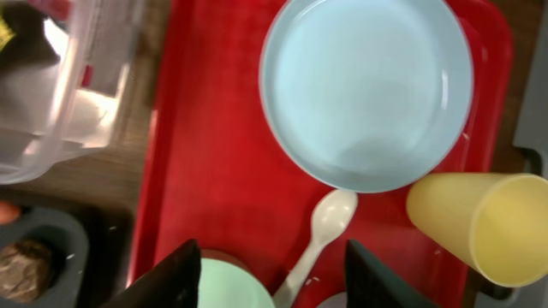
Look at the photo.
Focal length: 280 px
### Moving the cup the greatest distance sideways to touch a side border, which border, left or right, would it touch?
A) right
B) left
B

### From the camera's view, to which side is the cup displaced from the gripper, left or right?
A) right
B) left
A

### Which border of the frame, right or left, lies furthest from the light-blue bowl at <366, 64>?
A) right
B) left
B

